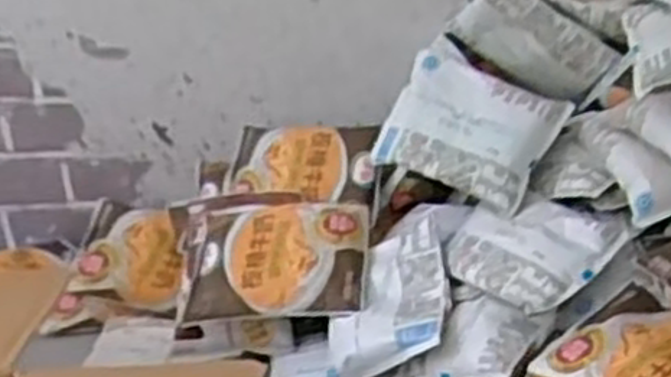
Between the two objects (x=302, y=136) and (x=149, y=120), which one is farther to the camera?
(x=149, y=120)

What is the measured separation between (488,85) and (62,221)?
0.421 m

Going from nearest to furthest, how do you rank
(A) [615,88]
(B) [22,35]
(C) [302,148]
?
(A) [615,88]
(C) [302,148]
(B) [22,35]

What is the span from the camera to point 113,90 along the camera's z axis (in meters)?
0.909

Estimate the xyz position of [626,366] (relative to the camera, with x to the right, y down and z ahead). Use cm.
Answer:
(16.6, 10.1, 57.9)

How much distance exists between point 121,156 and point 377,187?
253 millimetres

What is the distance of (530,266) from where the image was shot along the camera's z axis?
0.661 metres

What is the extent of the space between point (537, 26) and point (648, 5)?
85 millimetres

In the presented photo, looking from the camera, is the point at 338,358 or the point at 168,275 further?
the point at 168,275

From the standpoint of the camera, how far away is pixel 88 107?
92.2 cm

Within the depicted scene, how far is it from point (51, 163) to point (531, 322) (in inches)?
18.93

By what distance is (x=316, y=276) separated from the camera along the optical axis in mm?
720

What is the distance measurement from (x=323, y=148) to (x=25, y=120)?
281 millimetres

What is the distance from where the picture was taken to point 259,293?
72.5cm

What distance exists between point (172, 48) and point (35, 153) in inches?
6.42

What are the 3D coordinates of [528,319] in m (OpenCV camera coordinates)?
(0.121, 0.082, 0.648)

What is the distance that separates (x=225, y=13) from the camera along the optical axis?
0.865 m

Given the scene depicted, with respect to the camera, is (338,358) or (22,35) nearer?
(338,358)

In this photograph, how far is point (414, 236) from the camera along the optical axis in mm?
725

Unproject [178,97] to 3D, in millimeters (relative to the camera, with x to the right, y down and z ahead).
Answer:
(-127, -74, 901)

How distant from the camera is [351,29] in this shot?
85.7cm

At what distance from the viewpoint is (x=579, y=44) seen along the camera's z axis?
73.4 centimetres

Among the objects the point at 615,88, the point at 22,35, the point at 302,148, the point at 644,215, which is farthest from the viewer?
the point at 22,35
